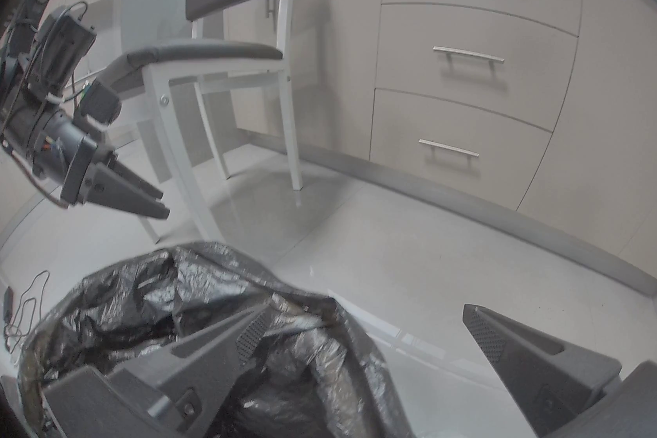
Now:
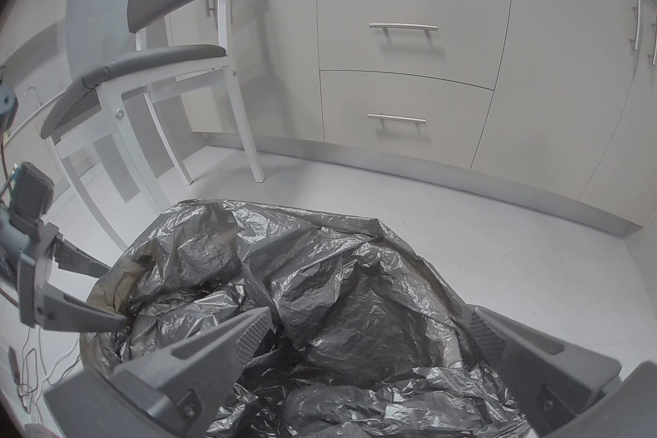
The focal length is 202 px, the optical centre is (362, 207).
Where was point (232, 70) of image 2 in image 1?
[287, 74]
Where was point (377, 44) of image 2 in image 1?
[439, 69]
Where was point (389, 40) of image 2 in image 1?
[451, 67]
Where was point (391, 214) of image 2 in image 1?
[428, 246]
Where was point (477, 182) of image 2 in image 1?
[519, 224]
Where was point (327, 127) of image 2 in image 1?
[374, 146]
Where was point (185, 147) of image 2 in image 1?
[228, 141]
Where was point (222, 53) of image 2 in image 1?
[279, 56]
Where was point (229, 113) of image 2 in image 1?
[277, 116]
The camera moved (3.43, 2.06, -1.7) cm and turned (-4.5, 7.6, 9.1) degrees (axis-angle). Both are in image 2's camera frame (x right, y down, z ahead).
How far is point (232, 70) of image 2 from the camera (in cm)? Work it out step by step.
In image 1: (287, 74)
Lens distortion: too large to triangulate
Estimated depth ≈ 41.3 cm
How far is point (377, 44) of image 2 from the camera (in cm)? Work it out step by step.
In image 1: (439, 69)
Lens distortion: too large to triangulate
Estimated depth ≈ 40.5 cm
